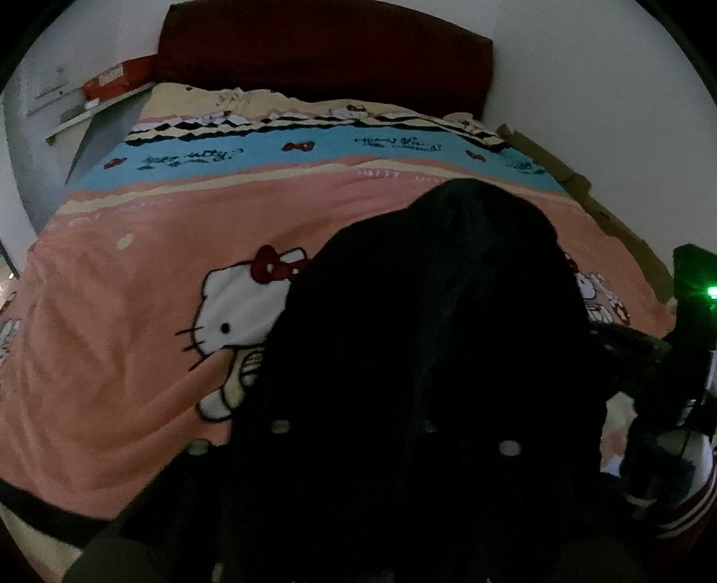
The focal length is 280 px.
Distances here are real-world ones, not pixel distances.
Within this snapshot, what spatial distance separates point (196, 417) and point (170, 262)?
7.59 inches

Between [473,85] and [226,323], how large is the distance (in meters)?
1.432

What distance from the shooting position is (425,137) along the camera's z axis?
0.717 m

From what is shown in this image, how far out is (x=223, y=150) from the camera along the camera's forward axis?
509 millimetres

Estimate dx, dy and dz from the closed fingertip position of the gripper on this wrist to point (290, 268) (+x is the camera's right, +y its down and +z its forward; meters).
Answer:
(-0.070, -0.072, 0.164)

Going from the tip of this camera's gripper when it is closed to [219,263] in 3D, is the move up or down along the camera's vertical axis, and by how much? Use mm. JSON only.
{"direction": "up", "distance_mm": 79}

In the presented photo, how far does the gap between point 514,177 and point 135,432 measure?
99.7 cm

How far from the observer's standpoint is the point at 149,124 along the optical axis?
0.562m

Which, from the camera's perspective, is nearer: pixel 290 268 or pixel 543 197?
pixel 290 268

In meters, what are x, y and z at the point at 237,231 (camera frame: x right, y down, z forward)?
(-0.150, -0.091, 0.323)

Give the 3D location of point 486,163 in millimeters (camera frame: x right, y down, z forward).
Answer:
(421, -442, 725)

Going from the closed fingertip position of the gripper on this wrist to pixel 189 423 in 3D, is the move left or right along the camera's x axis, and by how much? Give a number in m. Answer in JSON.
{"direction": "left", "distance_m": 0.123}

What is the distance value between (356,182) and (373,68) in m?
0.810

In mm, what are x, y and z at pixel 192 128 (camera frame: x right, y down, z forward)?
(-462, -496, 570)

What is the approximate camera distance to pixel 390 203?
426mm

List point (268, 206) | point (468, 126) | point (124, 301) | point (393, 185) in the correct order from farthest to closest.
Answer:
point (468, 126)
point (393, 185)
point (268, 206)
point (124, 301)

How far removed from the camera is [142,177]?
0.407 m

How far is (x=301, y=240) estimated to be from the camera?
32.9 cm

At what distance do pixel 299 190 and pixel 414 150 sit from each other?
0.400 meters

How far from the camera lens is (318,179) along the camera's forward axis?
1.456 feet

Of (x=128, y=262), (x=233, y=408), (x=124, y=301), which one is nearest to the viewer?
(x=233, y=408)

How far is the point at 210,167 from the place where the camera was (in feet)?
1.494

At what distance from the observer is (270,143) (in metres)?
0.547

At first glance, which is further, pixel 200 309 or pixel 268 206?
pixel 268 206

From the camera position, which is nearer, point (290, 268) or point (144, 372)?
point (144, 372)

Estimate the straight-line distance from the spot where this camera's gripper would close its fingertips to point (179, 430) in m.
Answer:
0.146

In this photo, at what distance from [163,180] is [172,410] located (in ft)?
1.509
